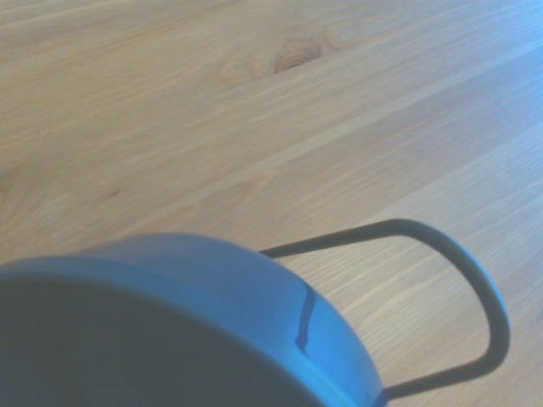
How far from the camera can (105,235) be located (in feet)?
0.763

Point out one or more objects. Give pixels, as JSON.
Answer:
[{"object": "bowl", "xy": [212, 297]}]

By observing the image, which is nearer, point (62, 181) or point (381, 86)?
point (62, 181)

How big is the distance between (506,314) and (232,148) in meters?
0.175

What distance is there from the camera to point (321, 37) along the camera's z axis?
30.6cm

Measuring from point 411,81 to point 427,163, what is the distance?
0.174ft

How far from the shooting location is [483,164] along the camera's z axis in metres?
0.319

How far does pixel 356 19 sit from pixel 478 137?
0.341 ft

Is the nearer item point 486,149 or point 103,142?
point 103,142

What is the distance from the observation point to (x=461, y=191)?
0.307m

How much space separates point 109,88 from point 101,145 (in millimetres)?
30

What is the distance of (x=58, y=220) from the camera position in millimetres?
228

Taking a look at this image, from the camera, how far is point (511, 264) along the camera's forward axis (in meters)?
0.304

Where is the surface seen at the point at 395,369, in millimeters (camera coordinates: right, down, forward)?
(62, 81, 259)

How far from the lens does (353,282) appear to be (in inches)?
10.46

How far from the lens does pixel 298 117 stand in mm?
284

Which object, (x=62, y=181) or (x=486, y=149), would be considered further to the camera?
(x=486, y=149)

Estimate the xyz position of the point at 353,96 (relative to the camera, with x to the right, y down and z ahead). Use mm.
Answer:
(48, -64, 301)
